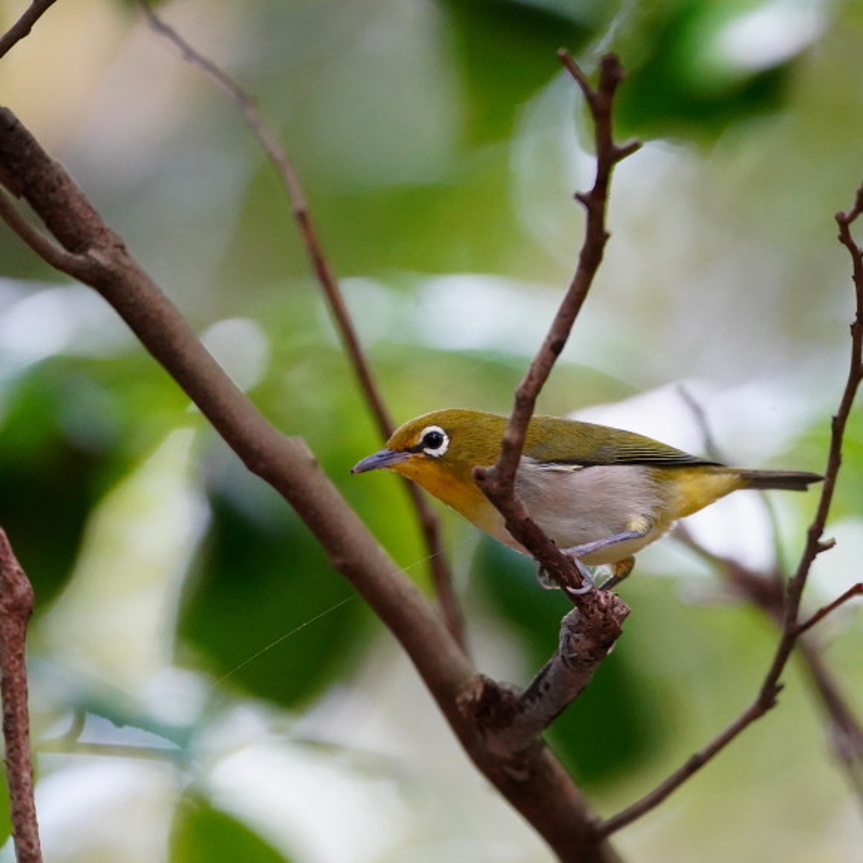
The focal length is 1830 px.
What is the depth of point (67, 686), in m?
0.505
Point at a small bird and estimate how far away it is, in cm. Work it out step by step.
Position in the image: (570, 479)
Edges: (360, 462), (820, 479)
Size in pixels = sqrt((820 - 360)^2 + (479 - 462)^2) = 460 px
Physical size: about 11.8 cm
Distance from the camera = focal length * physical size / size in pixels = 1830 * 11.8 / 460 = 46.9 cm
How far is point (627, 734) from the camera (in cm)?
52.8
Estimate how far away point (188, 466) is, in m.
0.561
